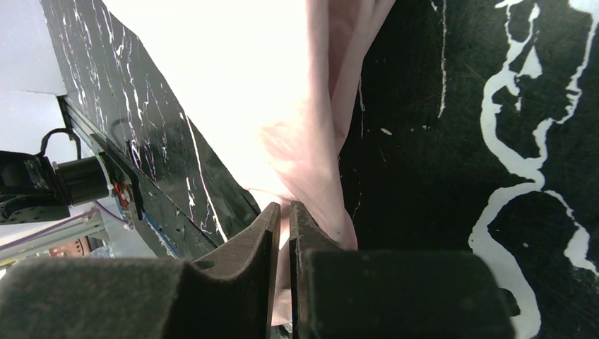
From where this photo was taken, how far away is pixel (97, 97)?
Options: 28.7 centimeters | 40.8 centimeters | 20.2 centimeters | 14.2 centimeters
-> 40.8 centimeters
What's the distance to pixel (230, 85) from the camera position?
Options: 14.6 centimeters | 3.3 centimeters | 6.9 centimeters
-> 14.6 centimeters
What distance separates pixel (198, 176) from the camera?
Options: 112.8 centimeters | 51.4 centimeters | 23.4 centimeters | 10.6 centimeters
-> 23.4 centimeters
Depth of pixel (108, 45) minus depth of pixel (568, 229)?
Options: 34.0 centimeters | 23.2 centimeters
-> 23.2 centimeters
What's the 3D distance pixel (230, 85) to pixel (193, 147)?
Options: 5.1 centimeters | 9.4 centimeters | 17.4 centimeters
-> 9.4 centimeters
Let me know the depth of pixel (193, 147).
Options: 16.0 centimeters | 22.6 centimeters
-> 22.6 centimeters
What distance is pixel (166, 99) from the camera at?
Options: 23.8 centimeters | 49.1 centimeters
-> 23.8 centimeters
